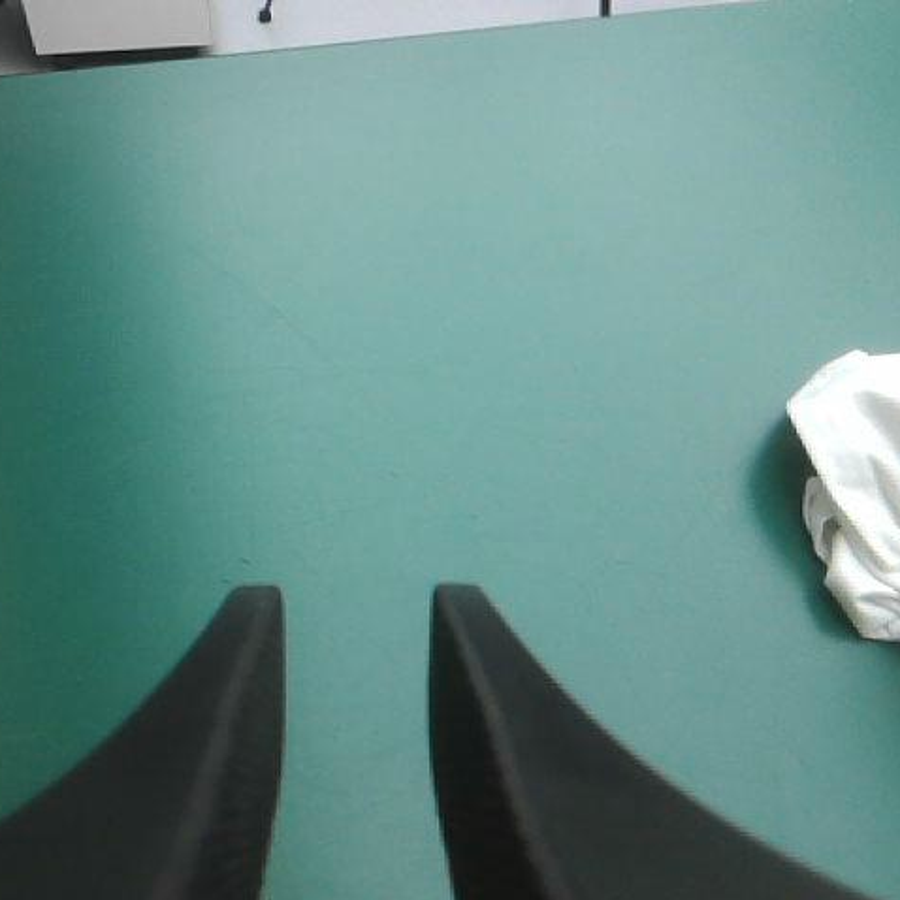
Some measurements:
The sideways correction needed to align the end effector with the T-shirt seen at 891,490 is 9.8 inches to the right.
Depth-wise, along the approach, the T-shirt seen at 891,490 lies in front of the fingers by 11.4 inches.
